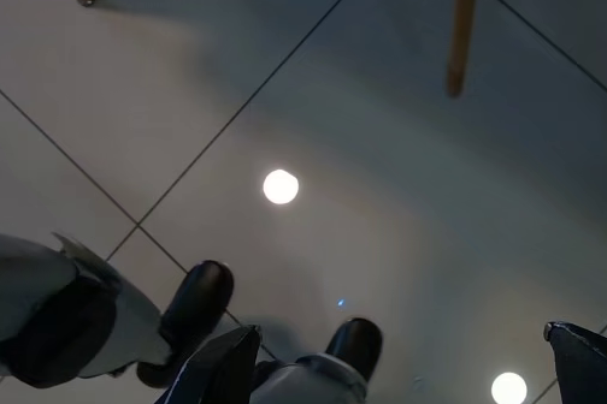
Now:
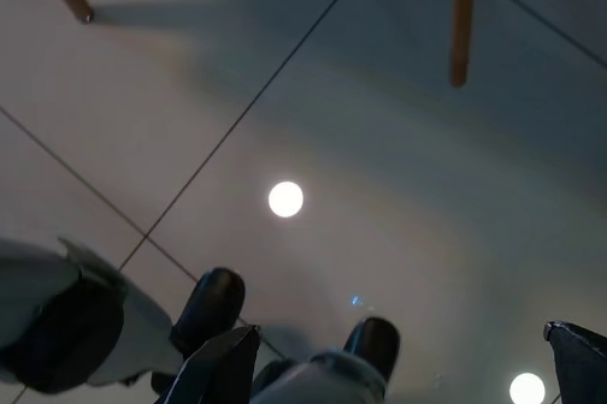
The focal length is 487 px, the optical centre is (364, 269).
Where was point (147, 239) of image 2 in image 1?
[139, 228]
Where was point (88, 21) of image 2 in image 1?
[89, 4]
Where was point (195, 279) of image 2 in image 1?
[185, 270]
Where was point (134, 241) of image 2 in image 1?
[126, 229]
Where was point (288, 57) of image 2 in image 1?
[289, 54]
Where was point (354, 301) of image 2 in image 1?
[340, 302]
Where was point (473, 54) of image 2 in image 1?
[472, 65]
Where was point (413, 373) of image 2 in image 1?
[394, 374]
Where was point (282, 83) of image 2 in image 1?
[282, 80]
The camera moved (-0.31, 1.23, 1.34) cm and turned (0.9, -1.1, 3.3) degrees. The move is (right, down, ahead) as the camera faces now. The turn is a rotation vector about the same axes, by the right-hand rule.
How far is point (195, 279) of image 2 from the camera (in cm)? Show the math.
In image 1: (185, 270)
Lens distortion: small
Without the rotation = (185, 270) rotated by (-0.9, 1.1, -3.3) degrees = (196, 288)
Shift in y = 288 - 279 = 9 px, too small to triangulate
Estimated depth ≈ 68.6 cm
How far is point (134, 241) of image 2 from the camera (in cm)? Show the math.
In image 1: (126, 229)
Lens distortion: small
Without the rotation = (126, 229) rotated by (-0.9, 1.1, -3.3) degrees = (136, 250)
Shift in y = 250 - 241 = 9 px, too small to triangulate
Estimated depth ≈ 69.5 cm
